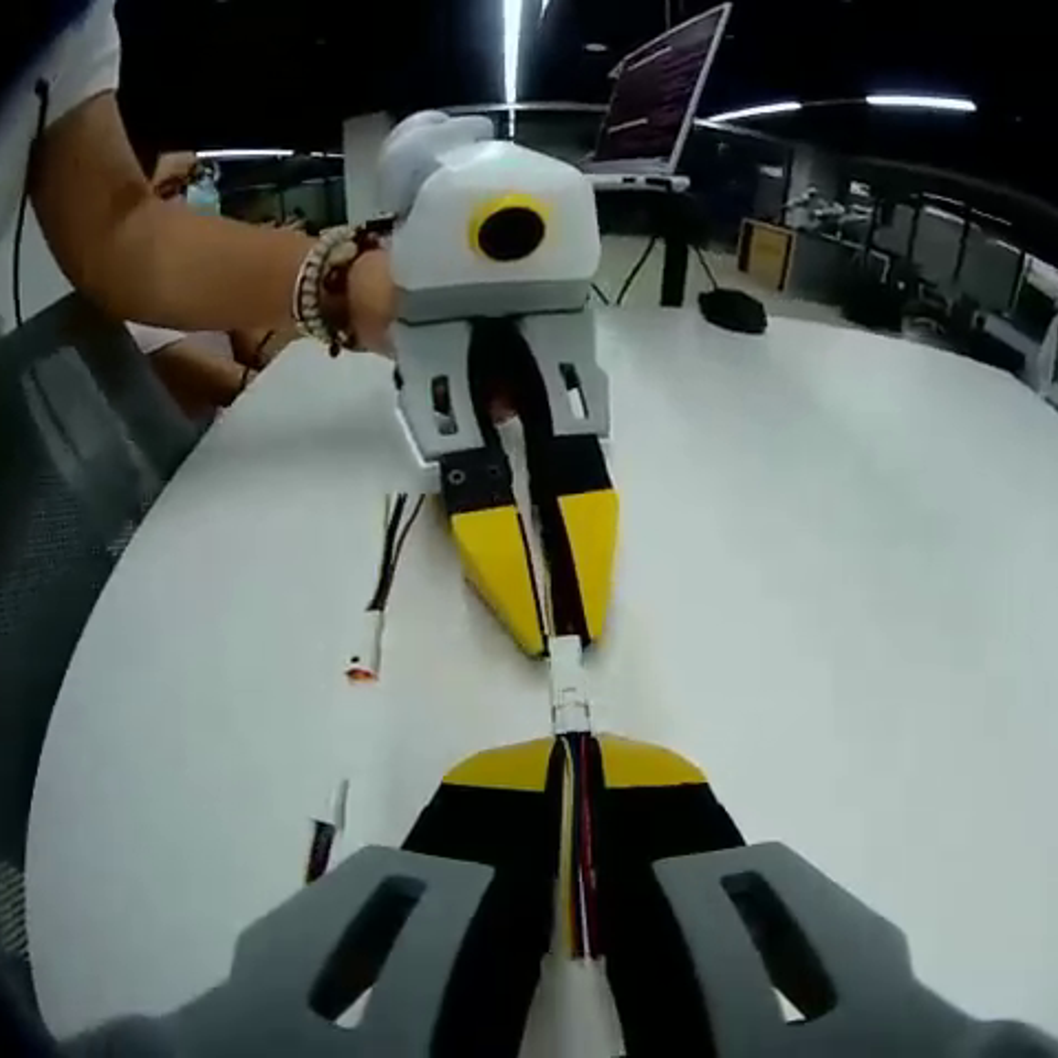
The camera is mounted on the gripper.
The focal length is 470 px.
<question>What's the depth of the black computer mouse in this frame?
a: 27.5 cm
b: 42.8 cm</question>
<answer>b: 42.8 cm</answer>
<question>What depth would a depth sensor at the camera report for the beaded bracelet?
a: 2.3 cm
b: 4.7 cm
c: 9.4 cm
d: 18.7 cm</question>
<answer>d: 18.7 cm</answer>
